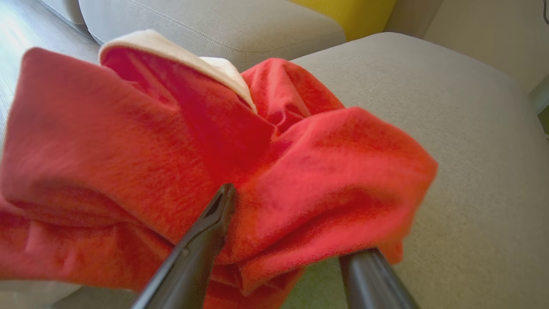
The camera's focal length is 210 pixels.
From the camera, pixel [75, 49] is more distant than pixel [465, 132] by 688 millimeters.
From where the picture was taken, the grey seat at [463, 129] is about 267 millimeters away.
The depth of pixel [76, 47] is 961 millimeters.
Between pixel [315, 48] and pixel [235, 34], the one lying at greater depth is pixel [315, 48].
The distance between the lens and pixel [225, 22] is 491 millimeters.
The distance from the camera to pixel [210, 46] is 467 millimeters.
